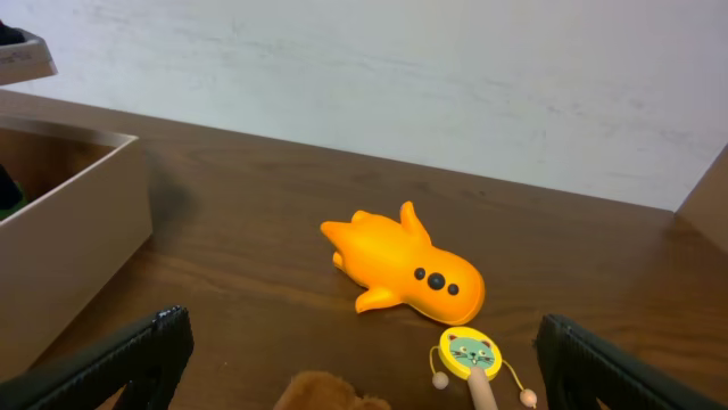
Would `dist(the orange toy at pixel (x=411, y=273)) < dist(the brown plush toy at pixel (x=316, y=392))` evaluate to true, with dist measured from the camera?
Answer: No.
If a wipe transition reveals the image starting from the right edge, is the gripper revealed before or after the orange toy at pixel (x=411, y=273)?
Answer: After.
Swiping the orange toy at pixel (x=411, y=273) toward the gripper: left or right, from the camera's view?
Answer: Left.
